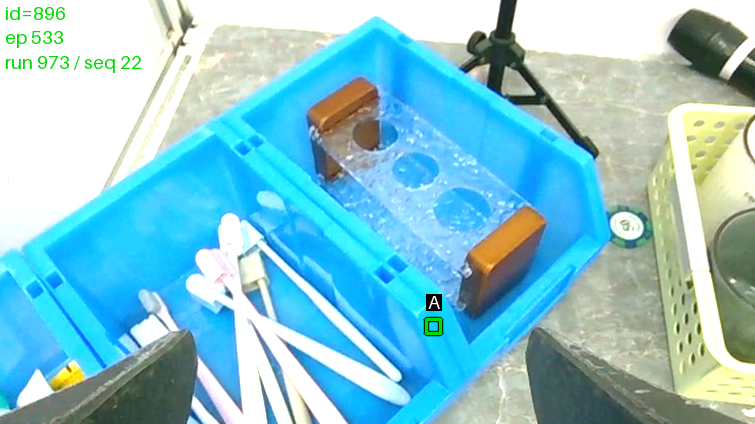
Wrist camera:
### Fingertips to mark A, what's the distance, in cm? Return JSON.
{"estimate_cm": 18.0}

